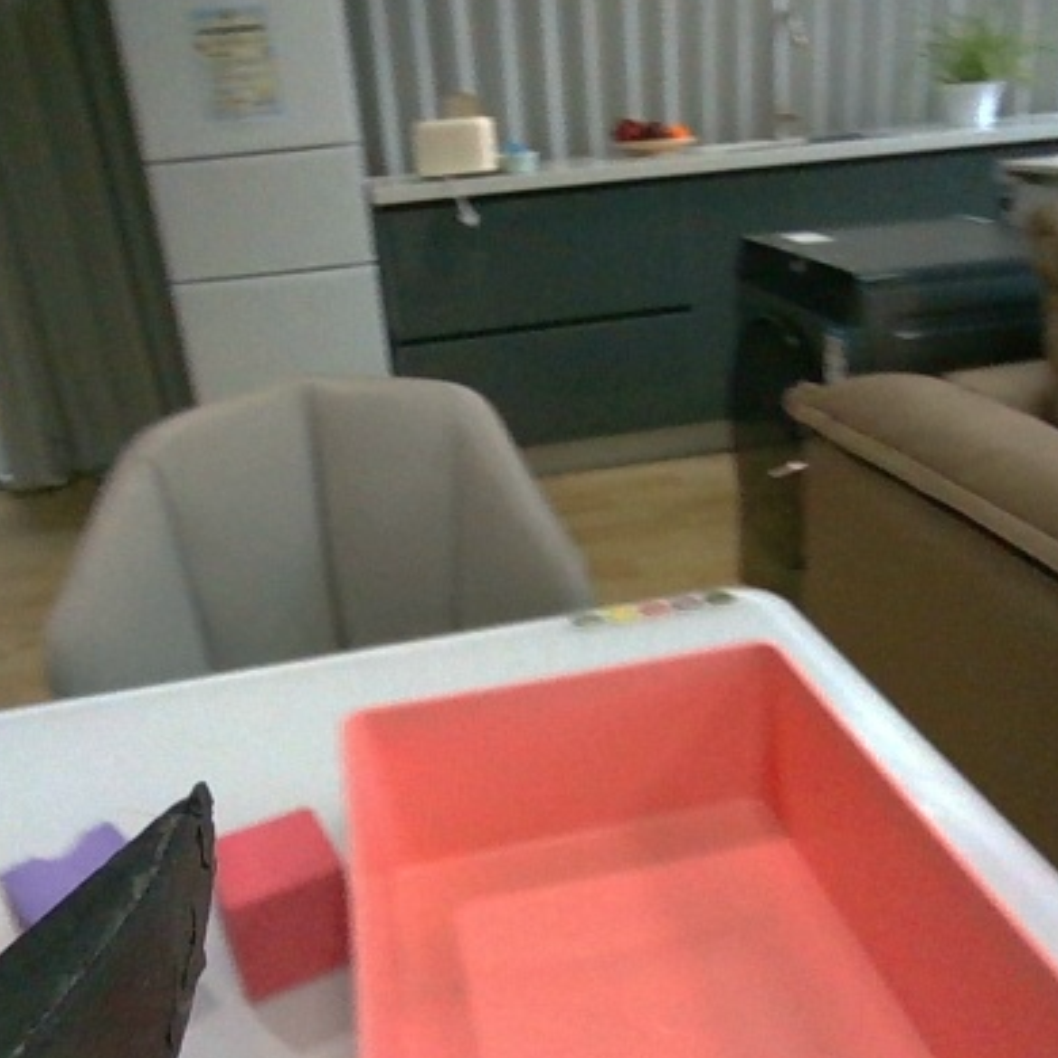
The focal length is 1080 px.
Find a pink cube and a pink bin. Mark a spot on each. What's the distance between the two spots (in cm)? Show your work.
Pink cube: pixel (278, 869), depth ≈ 52.8 cm
Pink bin: pixel (676, 961), depth ≈ 53.4 cm
Offset in the image plane ≈ 20.2 cm
Depth offset = 53.4 - 52.8 = 0.6 cm
Total distance = √(offset in the image plane² + depth offset²) = √(20.2² + 0.6²) = 20.2 cm
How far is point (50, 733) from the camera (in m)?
0.79
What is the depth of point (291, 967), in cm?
53.2
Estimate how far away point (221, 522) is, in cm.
103.1
